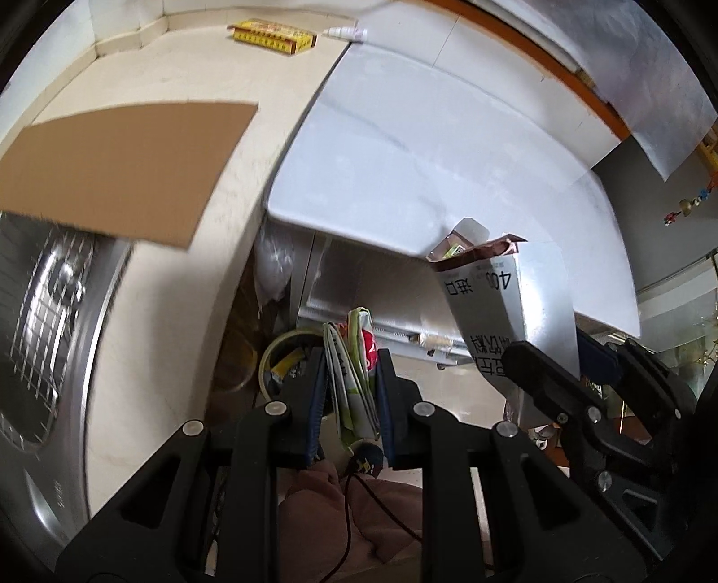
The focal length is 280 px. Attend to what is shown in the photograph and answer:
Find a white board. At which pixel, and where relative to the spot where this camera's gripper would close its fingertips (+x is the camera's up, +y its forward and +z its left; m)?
[430,162], offset (0.169, 0.147, -0.087)

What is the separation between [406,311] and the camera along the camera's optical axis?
17.62 inches

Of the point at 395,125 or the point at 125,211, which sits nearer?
the point at 125,211

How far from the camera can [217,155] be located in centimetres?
21.9

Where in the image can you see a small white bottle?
[346, 31]

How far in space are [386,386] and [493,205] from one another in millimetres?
272

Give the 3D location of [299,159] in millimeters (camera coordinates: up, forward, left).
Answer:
(117, 240, 49)

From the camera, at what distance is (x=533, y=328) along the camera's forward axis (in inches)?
4.44

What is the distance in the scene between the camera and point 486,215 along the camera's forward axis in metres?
0.27

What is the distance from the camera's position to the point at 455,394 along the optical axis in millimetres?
970

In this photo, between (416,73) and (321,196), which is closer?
(321,196)

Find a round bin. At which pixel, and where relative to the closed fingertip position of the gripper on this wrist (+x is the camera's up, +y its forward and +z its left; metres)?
(280, 354), offset (-0.162, 0.594, 0.195)

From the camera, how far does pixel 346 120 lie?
0.28 metres

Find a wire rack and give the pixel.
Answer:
[49,287]

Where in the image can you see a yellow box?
(273, 36)

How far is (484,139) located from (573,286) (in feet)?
0.79

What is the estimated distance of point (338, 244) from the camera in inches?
9.17

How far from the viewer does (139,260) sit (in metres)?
0.17

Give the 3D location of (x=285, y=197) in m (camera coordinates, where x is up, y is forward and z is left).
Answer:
(0.073, 0.223, 0.057)

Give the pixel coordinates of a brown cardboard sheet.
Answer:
[120, 165]

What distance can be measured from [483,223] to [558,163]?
0.34 metres

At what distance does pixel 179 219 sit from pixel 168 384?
0.13 m

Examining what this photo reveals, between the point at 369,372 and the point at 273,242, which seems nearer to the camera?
the point at 369,372
